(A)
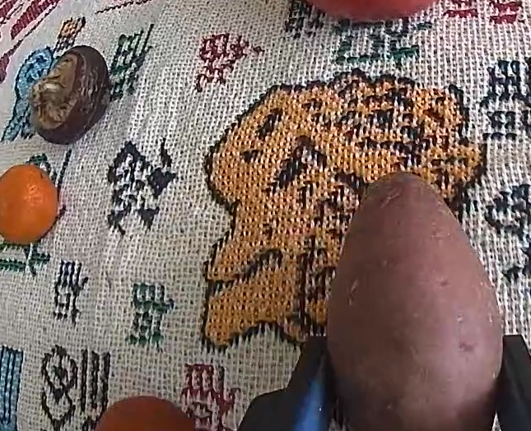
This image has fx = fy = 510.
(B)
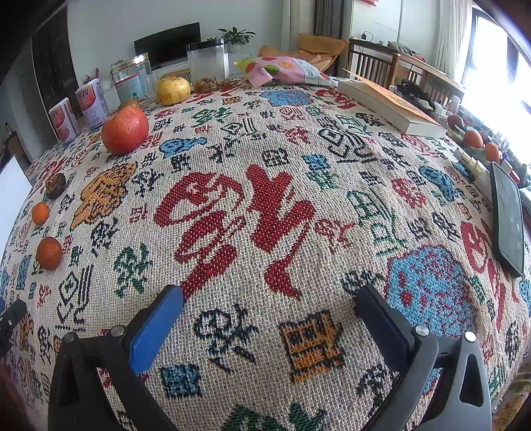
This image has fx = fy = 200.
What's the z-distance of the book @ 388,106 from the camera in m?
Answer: About 0.245 m.
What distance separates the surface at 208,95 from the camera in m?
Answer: About 0.321 m.
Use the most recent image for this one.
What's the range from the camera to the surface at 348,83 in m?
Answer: About 0.314 m.
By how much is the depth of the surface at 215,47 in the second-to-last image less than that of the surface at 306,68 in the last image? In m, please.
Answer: 0.136 m.
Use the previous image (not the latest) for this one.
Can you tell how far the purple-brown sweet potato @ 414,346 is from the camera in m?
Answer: About 0.088 m.
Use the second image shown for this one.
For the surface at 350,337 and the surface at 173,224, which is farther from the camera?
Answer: The surface at 173,224.
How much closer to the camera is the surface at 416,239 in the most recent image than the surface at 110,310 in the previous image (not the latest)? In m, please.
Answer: 0.041 m.
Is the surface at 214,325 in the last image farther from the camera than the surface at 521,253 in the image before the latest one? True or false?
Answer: False.
